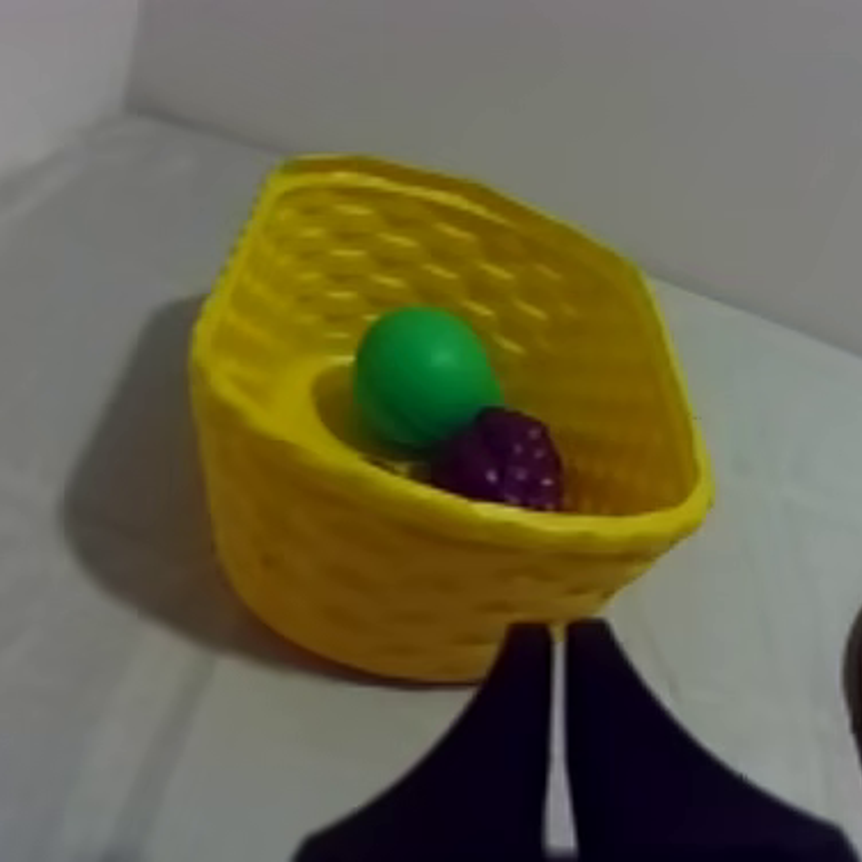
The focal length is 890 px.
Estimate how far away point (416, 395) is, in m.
0.40
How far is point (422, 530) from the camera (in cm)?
24.3
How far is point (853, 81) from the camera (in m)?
0.59
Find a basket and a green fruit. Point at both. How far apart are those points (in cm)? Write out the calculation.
Basket: pixel (388, 569), depth ≈ 26.1 cm
Green fruit: pixel (425, 384), depth ≈ 40.0 cm
Difference in the image plane ≈ 6.4 cm
Depth difference = 40.0 − 26.1 = 13.9 cm
Straight-line distance = √(difference in the image plane² + depth difference²) = √(6.4² + 13.9²) = 15.3 cm
